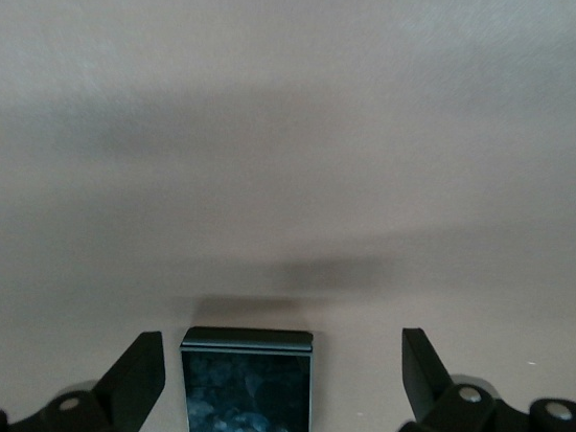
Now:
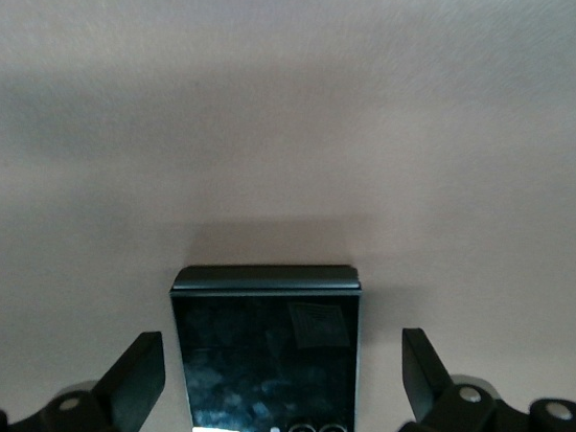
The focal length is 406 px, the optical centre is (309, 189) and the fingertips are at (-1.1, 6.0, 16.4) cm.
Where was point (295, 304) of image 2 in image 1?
[265, 361]
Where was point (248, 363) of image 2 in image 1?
[232, 399]
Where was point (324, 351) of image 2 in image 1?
[285, 395]
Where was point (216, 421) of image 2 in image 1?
out of view
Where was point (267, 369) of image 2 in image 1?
[245, 405]
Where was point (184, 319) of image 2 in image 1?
[188, 366]
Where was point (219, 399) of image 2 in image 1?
[210, 424]
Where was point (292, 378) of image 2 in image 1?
[263, 412]
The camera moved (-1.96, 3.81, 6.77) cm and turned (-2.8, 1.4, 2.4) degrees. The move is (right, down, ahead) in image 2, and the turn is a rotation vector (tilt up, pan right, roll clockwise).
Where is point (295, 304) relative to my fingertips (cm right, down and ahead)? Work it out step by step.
Same point in image 1: (265, 361)
Lens distortion: small
With the camera's turn undone = (265, 361) rotated by (2.8, -1.4, -2.4) degrees = (263, 340)
Parallax in y = 340 − 304 = 36 px
Pixels from centre = 340 − 189 = 151 px
Depth = (focal length × move down − pixels from centre × move ahead) ÷ parallax = (406 × 3.81 − 151 × 6.77) ÷ 36 = (1546.86 − 1022.27) ÷ 36 = 524.59 ÷ 36 = 14.6 cm
Right of the camera = (x − centre x) × depth ÷ focal length = (295 − 309) × 14.6 ÷ 406 = -0.5 cm
Down from the camera = (y − centre y) × depth ÷ focal length = (304 − 189) × 14.6 ÷ 406 = 4.1 cm
Offset = (right, down, depth) − fingertips = (-0.5, 4.1, 14.6) − (-1.1, 6.0, 16.4) = (0.6, -1.9, -1.8) cm
Is that point where the fingertips would close? no
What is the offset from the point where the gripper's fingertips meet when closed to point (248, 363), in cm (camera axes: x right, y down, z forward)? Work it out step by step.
Same point in image 1: (232, 399)
Lens distortion: small, but the parallax is too slight for a reliable depth
Estimated depth ≈ 15.7 cm
Right of the camera = (x − centre x) × depth ÷ focal length = (248 − 309) × 15.7 ÷ 406 = -2.4 cm
Down from the camera = (y − centre y) × depth ÷ focal length = (363 − 189) × 15.7 ÷ 406 = 6.7 cm
Offset = (right, down, depth) − fingertips = (-2.4, 6.7, 15.7) − (-1.1, 6.0, 16.4) = (-1.3, 0.7, -0.7) cm
Is that point where the fingertips would close? yes
